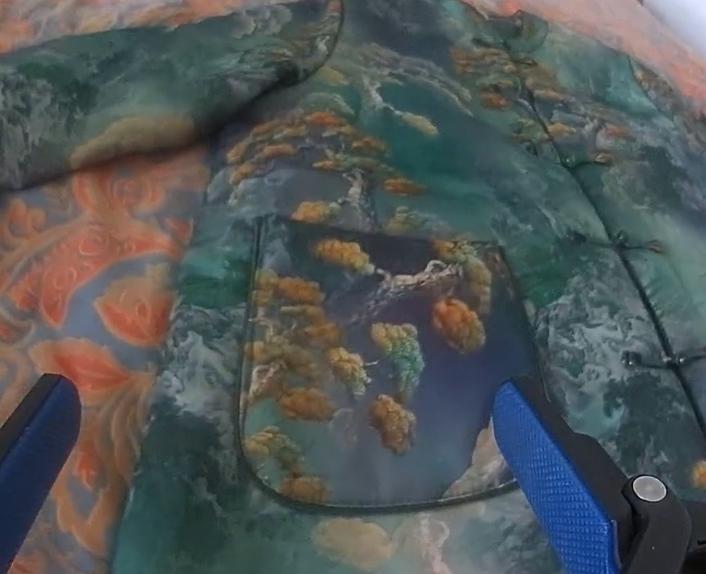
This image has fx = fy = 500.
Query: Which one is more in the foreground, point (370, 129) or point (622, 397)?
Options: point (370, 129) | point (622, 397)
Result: point (622, 397)
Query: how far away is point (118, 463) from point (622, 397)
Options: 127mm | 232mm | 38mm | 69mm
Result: 232mm
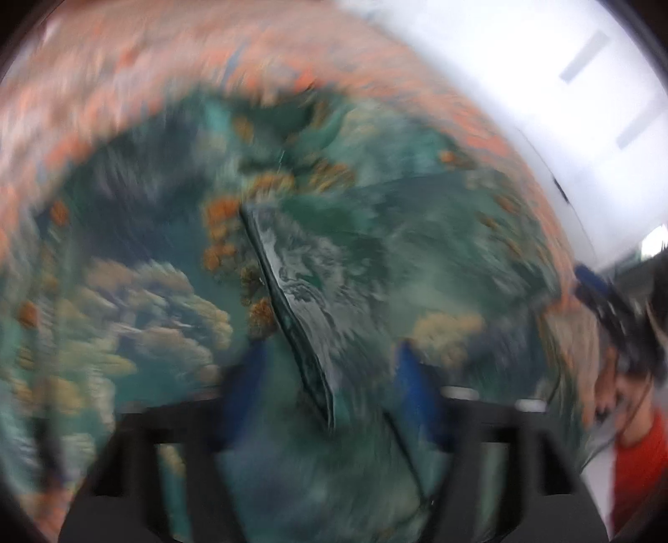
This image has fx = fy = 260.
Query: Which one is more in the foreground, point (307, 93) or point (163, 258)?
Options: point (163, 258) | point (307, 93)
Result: point (163, 258)
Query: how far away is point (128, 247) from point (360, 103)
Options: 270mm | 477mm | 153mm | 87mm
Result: 270mm
